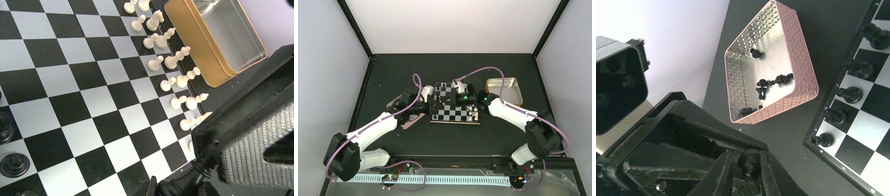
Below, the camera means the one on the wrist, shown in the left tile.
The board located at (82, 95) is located 17 cm from the end effector's fingertips.
